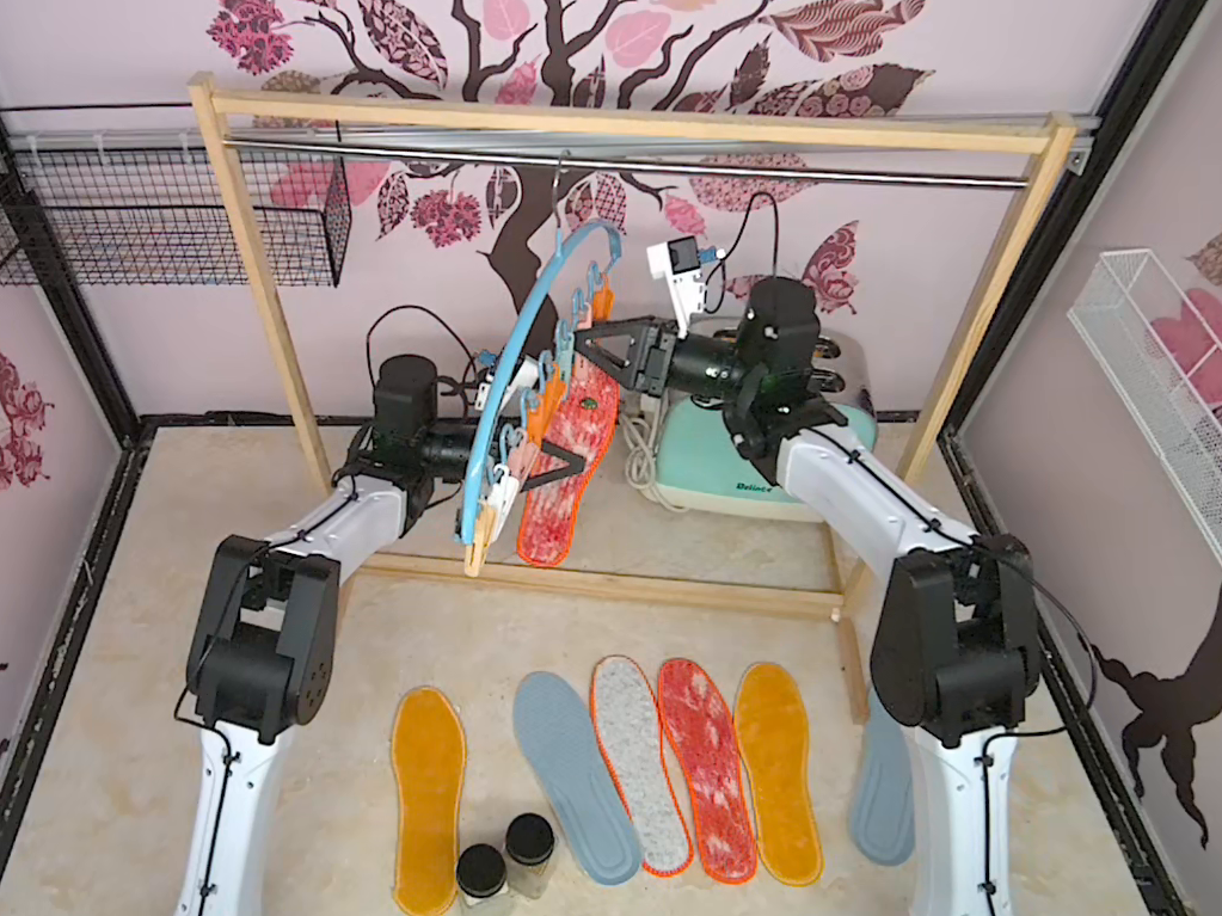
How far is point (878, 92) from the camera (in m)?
0.930
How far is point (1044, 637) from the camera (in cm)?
106.8
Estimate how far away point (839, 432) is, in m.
0.730
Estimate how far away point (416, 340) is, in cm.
80.4
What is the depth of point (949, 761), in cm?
60.6
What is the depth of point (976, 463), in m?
1.240
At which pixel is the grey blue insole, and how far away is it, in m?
(551, 712), 0.954 m
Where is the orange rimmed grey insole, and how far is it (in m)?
(622, 699), 0.956 m
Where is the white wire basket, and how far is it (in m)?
(1197, 428), 0.846 m
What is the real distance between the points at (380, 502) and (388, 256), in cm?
43.3
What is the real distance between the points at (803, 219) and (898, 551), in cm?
57.8
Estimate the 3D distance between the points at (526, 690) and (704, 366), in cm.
41.4
